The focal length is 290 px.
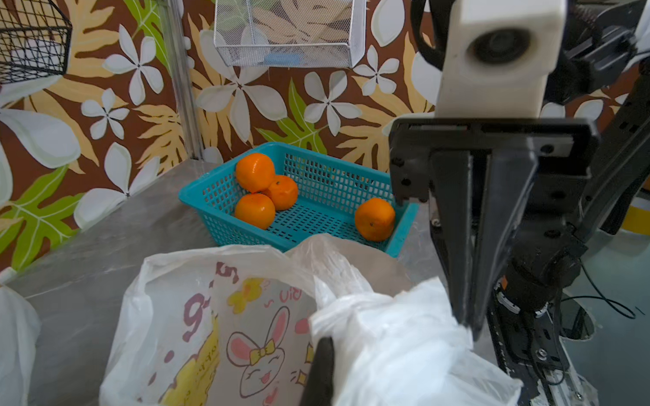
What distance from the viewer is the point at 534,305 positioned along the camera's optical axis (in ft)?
1.368

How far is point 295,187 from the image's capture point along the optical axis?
2.016 ft

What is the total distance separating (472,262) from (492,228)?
1.6cm

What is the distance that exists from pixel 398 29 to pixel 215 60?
0.439 meters

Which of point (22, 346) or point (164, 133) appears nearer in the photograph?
point (22, 346)

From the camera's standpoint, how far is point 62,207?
21.14 inches

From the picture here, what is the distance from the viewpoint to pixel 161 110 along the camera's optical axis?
71.6cm

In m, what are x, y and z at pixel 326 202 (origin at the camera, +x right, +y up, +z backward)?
(0.005, 0.003, -0.632)

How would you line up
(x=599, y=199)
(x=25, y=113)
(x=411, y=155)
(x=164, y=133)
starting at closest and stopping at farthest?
1. (x=411, y=155)
2. (x=599, y=199)
3. (x=25, y=113)
4. (x=164, y=133)

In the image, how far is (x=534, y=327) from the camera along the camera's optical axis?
16.02 inches

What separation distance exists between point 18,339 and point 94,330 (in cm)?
6.9

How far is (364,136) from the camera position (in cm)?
69.9

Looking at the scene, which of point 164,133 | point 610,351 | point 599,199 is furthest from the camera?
point 164,133

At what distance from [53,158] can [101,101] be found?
0.435 feet

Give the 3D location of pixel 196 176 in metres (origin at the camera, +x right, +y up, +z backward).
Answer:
(-0.319, 0.063, -0.731)

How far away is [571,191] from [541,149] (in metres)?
0.031

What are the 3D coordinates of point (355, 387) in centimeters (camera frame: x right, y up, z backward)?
(0.8, -4.3, -7.3)

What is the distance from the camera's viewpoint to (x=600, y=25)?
192 mm

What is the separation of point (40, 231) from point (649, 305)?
1017 millimetres

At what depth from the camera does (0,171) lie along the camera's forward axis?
0.444 m

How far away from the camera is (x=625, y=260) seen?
1.778ft

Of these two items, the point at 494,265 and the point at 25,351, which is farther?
the point at 25,351

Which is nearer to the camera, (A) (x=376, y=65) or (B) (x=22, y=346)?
(B) (x=22, y=346)
